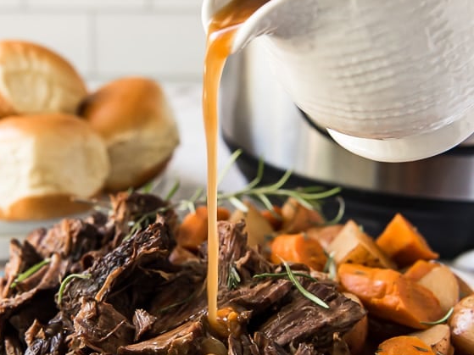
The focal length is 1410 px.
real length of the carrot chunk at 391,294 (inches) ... 2.2
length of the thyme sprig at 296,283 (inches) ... 1.3
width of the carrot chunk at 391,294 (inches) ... 0.9
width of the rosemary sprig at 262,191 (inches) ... 1.0
